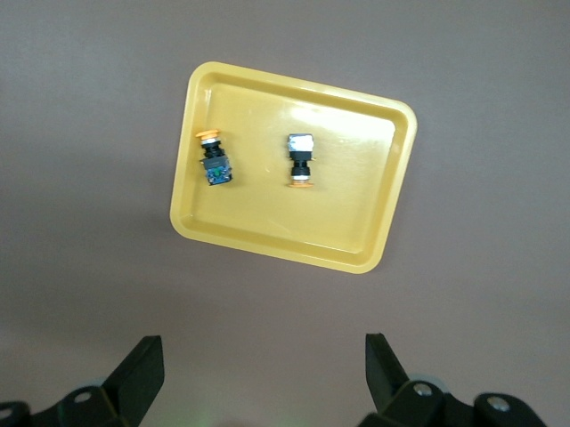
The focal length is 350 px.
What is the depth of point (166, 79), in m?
0.516
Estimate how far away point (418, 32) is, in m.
0.488
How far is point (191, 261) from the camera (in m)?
0.571
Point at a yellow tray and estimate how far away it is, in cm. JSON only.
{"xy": [331, 224], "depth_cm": 55.0}
